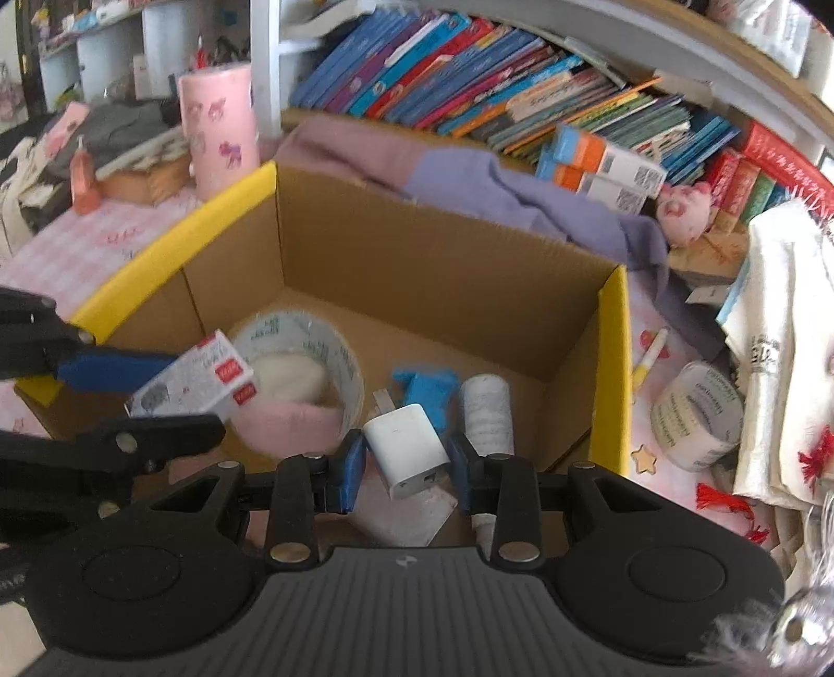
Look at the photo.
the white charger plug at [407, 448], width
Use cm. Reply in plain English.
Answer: Width-wise, the white charger plug at [407, 448] comes in at 2.2 cm.
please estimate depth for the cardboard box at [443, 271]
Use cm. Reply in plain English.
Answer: The cardboard box at [443, 271] is at a depth of 24.5 cm.
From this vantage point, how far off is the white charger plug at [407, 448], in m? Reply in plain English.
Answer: From the viewpoint of this photo, the white charger plug at [407, 448] is 0.125 m away.
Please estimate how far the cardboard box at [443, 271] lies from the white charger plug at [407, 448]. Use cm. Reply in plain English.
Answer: The Euclidean distance from the cardboard box at [443, 271] to the white charger plug at [407, 448] measures 14.7 cm.
